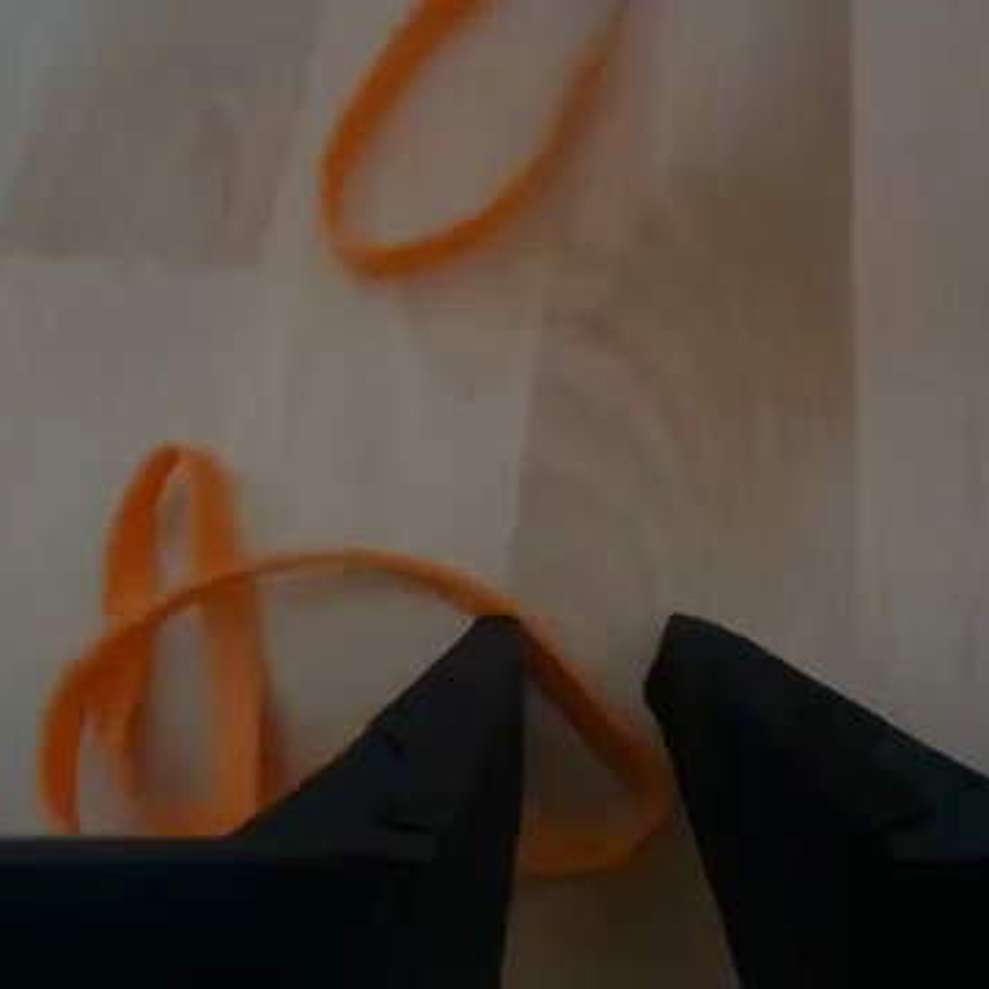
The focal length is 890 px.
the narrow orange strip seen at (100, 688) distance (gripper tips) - 2.5 inches.
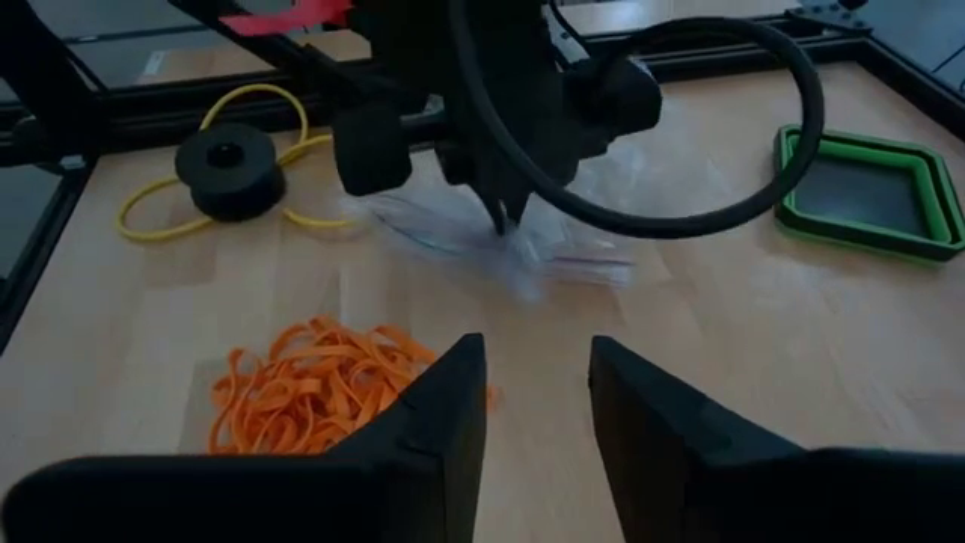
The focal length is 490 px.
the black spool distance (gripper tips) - 12.7 inches.
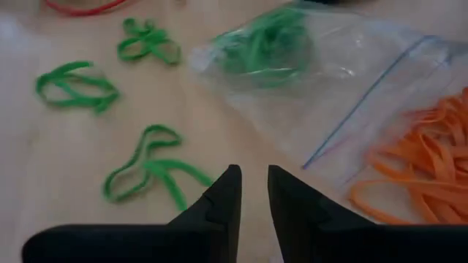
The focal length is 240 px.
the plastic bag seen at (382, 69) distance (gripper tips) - 7.1 inches.
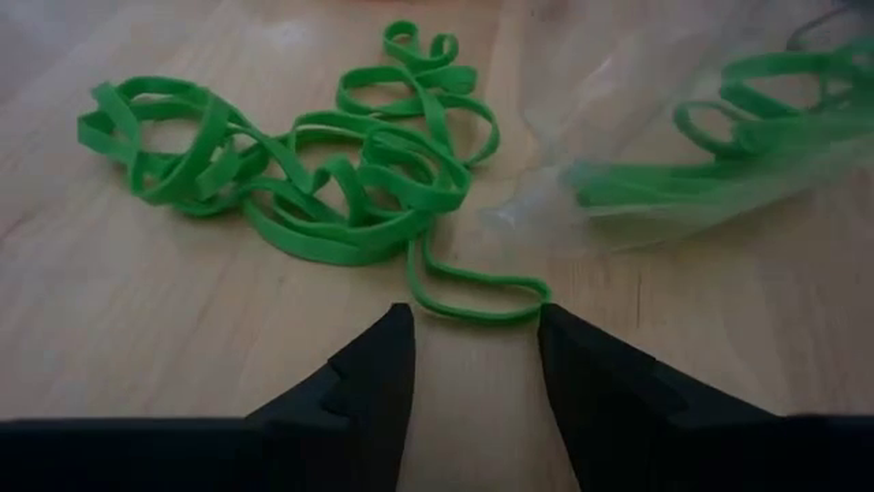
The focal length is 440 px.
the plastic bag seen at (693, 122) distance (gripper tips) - 4.2 inches.
